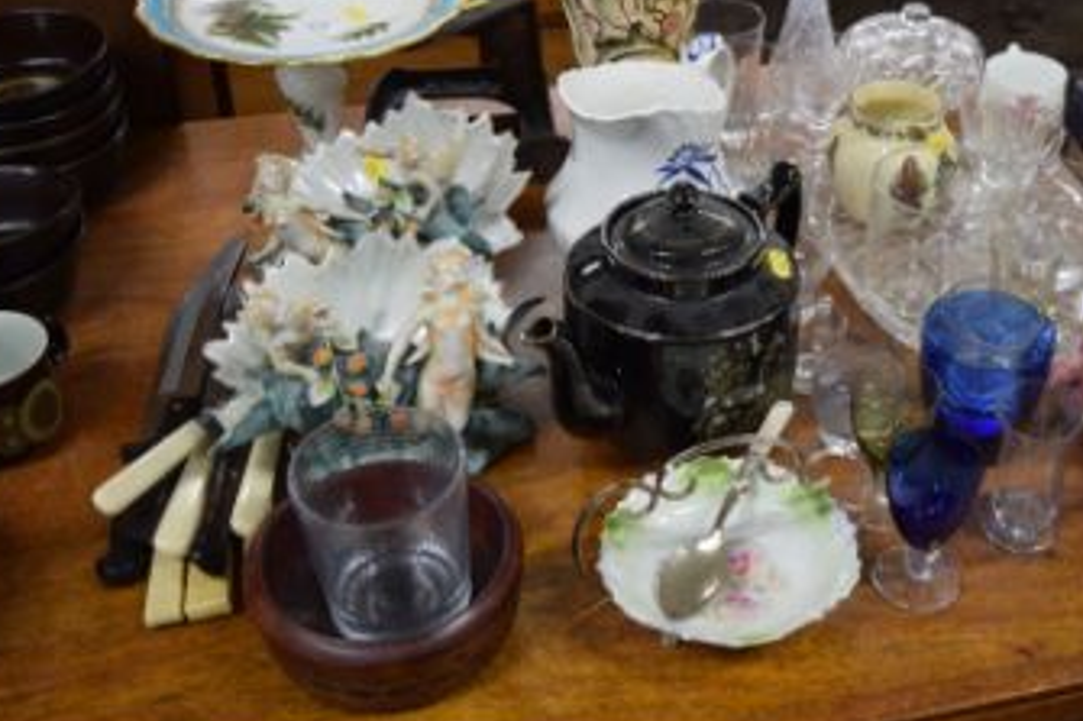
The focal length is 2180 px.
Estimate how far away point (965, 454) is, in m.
1.28
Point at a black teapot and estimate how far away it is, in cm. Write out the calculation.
Pixel: (677, 318)
Opposite edges: (570, 428), (800, 179)
Apparent size = √((800 - 570)² + (428 - 179)²) = 339 px
Physical size ≈ 20.6 cm
Distance from the camera = focal length × physical size / apparent size = 2180 × 20.6 / 339 = 132.5 cm
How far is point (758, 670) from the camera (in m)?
1.25
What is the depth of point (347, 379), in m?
1.31
